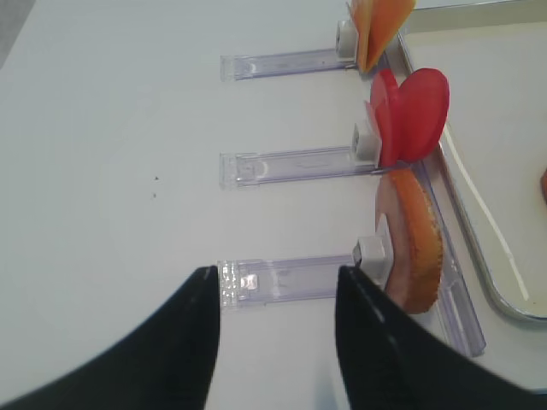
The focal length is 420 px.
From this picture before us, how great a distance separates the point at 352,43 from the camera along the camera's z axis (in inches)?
18.38

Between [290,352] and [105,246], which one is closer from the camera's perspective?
[290,352]

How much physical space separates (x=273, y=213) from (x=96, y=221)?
169 millimetres

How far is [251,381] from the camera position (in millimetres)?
300

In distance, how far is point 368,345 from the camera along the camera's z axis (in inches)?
3.46

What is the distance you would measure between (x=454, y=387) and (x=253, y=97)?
433 millimetres

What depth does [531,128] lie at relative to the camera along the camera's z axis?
39.2cm

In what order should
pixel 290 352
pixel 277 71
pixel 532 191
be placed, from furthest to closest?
1. pixel 277 71
2. pixel 532 191
3. pixel 290 352

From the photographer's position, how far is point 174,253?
368 millimetres

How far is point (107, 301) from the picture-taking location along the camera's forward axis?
349 mm

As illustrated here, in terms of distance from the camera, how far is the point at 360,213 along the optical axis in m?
0.367

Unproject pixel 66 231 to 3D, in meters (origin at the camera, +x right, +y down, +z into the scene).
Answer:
(-0.195, 0.043, 0.395)

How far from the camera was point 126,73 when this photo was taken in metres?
0.519

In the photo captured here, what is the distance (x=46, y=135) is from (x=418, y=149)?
39.5 cm

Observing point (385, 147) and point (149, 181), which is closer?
point (385, 147)

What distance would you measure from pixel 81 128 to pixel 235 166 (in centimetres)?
19.1

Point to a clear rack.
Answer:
(286,277)

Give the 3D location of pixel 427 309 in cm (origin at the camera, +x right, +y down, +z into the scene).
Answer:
(9.5, 7.7, 26.3)
